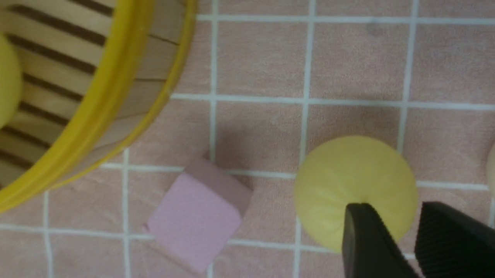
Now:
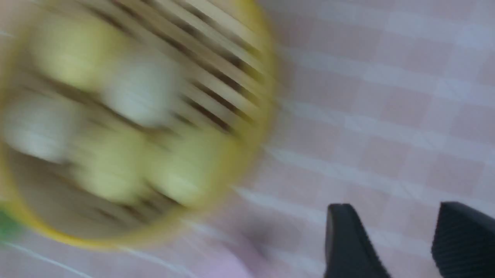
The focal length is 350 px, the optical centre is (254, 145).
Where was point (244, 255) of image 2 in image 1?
[198, 166]
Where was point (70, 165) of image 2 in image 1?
out of view
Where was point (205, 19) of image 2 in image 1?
out of view
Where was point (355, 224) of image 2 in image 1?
on the gripper
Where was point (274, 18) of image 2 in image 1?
out of view
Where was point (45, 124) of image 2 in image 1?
out of view
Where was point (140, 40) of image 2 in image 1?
out of view
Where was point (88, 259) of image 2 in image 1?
out of view
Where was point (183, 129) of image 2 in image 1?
out of view
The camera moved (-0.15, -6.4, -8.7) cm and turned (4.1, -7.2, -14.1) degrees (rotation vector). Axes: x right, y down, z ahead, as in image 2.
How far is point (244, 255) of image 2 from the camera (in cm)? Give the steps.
Match in image 1: (198, 166)
Lens distortion: small
With the camera's turn undone = (198, 166) rotated by (-4.1, 7.2, 14.1) degrees = (235, 182)
Disparity in y = 182 - 255 = -73 px
Pixels from centre = 182 - 145 = 37 px
Depth = (focal length · move down - pixels from centre · move ahead) / disparity = (350 · (-6.4) - 37 · (-8.7)) / (-73) = (-2240 - (-321.9)) / (-73) = -1918.1 / (-73) = 26.3 cm
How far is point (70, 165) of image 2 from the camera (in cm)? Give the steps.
Match in image 1: out of view, so can't triangulate
Depth ≈ 28.7 cm
